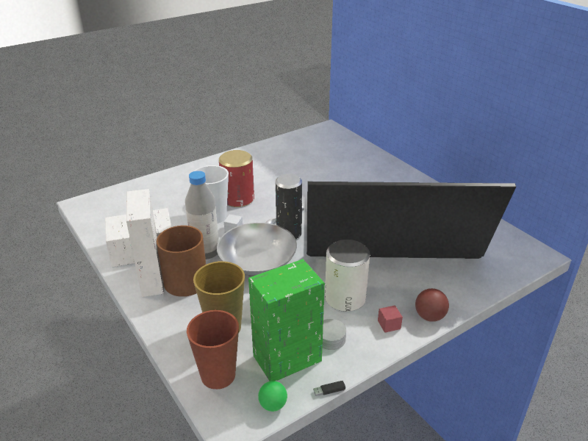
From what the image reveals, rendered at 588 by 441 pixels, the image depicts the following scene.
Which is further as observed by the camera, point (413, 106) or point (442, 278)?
point (413, 106)

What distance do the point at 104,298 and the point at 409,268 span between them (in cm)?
148.3

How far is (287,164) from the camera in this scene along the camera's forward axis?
1455 millimetres

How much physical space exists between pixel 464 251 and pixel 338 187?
12.61 inches

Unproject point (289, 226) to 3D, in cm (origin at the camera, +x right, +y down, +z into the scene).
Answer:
(-1.0, 1.1, 116.4)

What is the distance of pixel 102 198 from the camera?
1.327 meters

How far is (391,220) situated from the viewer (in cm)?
104.4

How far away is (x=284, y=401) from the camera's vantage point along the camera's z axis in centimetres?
83.4

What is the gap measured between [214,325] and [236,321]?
0.048 metres

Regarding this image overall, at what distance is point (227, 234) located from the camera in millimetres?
1150

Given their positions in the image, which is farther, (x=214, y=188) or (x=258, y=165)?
(x=258, y=165)

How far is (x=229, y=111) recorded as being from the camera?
11.995 ft

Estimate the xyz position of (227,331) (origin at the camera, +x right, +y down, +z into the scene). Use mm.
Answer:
(-102, 170, 885)

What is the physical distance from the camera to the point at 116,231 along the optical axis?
1.112m

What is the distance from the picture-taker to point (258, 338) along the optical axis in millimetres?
882

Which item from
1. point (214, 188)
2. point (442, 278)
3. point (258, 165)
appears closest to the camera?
point (442, 278)

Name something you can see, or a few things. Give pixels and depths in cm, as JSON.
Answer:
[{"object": "bottle", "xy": [202, 212], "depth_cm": 107.8}, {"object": "mug", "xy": [180, 262], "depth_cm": 100.7}]

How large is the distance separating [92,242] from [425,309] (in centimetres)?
68.2
